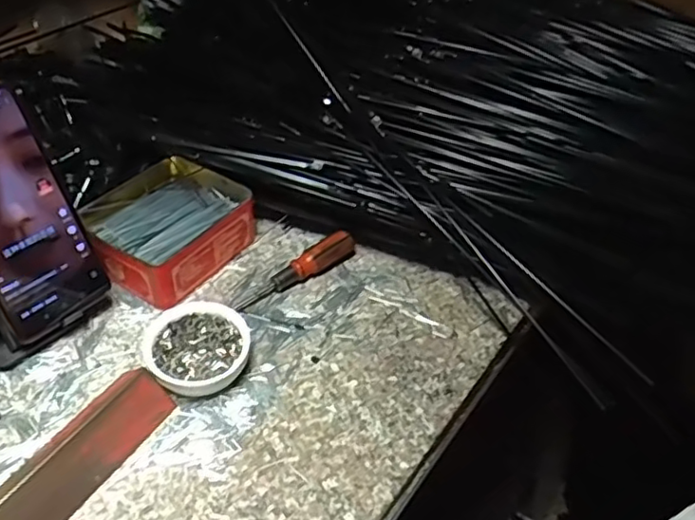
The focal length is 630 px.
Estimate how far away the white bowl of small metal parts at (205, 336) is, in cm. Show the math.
Edge pixels: (139, 348), (251, 348)
Physical span across the line of sight: about 8.0 cm
Span in the image = 251 - 139 = 112 px
Distance = focal length * physical span / span in the image = 630 * 8.0 / 112 = 45.0 cm
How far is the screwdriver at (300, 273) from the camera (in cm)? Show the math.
Edge pixels: (234, 308), (353, 238)
Physical span across the line of sight: about 11.4 cm
Span in the image = sqrt((353 - 234)^2 + (308 - 238)^2) = 138 px
Distance = focal length * physical span / span in the image = 630 * 11.4 / 138 = 52.0 cm
